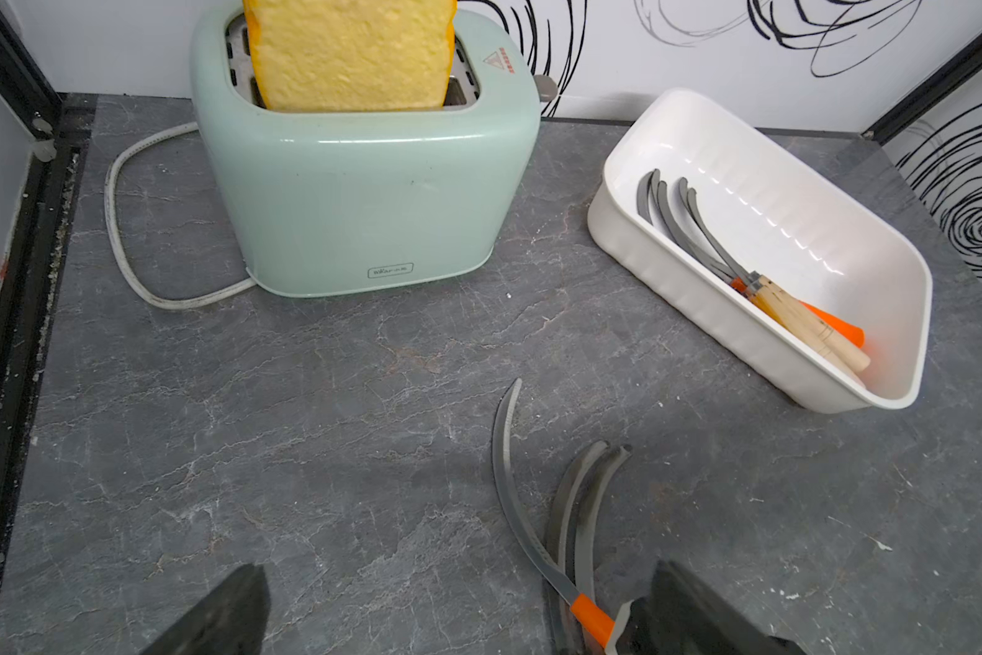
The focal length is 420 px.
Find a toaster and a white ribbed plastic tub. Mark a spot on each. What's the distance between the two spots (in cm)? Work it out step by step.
Toaster: at (368, 200), depth ≈ 27.6 cm
White ribbed plastic tub: at (794, 228), depth ≈ 52.8 cm
Difference in the image plane ≈ 48.8 cm
Depth difference = 52.8 - 27.6 = 25.2 cm
Total distance = √(difference in the image plane² + depth difference²) = √(48.8² + 25.2²) = 54.9 cm
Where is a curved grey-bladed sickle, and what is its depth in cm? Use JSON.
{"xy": [500, 441], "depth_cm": 35.6}
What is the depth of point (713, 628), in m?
0.074
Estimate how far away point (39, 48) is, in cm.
39.6
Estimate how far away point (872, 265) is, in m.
0.496
